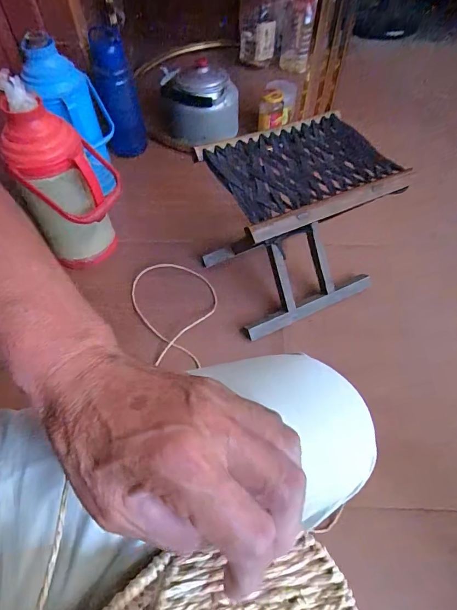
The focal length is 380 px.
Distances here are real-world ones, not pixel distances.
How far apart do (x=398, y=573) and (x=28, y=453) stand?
0.571 metres

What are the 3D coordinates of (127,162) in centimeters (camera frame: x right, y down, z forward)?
(-30.5, -43.3, 116.0)

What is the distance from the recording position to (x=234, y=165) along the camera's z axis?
2.209 feet

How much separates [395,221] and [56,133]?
0.775 metres

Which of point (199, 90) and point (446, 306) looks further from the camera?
point (199, 90)

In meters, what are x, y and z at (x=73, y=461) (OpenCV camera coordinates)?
(-0.075, 0.076, 0.186)

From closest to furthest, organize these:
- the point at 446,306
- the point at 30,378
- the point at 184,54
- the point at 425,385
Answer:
the point at 30,378 → the point at 425,385 → the point at 446,306 → the point at 184,54

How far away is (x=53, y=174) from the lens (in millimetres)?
727

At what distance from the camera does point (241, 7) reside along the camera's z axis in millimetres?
1300

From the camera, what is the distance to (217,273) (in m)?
0.948

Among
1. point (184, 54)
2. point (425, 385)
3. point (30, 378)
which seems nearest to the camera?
point (30, 378)

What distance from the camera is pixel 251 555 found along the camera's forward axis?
0.163 metres

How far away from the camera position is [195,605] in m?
0.212

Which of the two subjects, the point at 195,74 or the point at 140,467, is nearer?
the point at 140,467

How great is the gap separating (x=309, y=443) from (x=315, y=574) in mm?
74

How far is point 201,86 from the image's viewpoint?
108.0 centimetres

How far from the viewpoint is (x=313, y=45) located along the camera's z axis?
1093 mm

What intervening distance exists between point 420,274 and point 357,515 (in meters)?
0.569

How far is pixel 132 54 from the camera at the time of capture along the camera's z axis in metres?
1.555

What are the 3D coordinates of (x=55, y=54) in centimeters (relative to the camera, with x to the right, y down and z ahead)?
(-35.3, -51.1, 78.3)

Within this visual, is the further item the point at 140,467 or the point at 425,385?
the point at 425,385

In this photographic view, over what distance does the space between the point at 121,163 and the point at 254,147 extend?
1.980ft

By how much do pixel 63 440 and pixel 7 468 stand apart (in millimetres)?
102
